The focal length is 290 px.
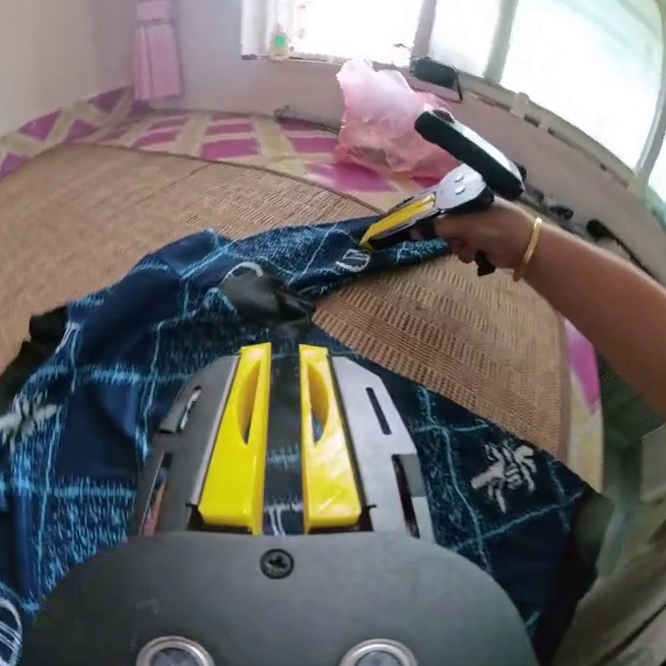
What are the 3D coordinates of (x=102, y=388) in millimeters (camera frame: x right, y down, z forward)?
(-238, 56, 233)

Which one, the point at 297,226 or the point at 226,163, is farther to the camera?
the point at 226,163

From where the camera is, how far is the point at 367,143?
2.567 ft

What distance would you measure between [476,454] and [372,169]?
800mm

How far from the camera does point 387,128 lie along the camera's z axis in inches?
29.86

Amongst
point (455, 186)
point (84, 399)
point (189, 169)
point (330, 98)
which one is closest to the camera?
point (84, 399)

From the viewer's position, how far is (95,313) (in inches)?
10.19

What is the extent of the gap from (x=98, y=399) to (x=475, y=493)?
0.405 metres

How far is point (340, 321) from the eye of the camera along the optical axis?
365 mm

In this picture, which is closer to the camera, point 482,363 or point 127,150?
point 482,363

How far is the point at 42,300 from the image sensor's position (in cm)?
30.4

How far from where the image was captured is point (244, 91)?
1.195 m

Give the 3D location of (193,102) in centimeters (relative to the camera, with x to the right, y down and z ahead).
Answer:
(-79.3, -145.4, 130.8)

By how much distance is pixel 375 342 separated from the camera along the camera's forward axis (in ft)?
1.163

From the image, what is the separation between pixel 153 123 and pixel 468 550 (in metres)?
1.939

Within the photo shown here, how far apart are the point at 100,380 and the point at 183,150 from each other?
887 millimetres

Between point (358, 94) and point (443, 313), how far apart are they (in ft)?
2.466

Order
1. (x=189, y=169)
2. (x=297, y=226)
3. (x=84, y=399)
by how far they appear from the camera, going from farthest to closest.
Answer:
(x=189, y=169) → (x=297, y=226) → (x=84, y=399)

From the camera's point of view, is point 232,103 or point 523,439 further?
point 232,103

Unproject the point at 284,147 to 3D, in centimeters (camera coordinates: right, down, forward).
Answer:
(-14.0, -61.9, 84.2)

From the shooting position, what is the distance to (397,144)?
0.776 m

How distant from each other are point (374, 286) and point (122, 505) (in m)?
0.406

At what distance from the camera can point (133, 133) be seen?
982 millimetres
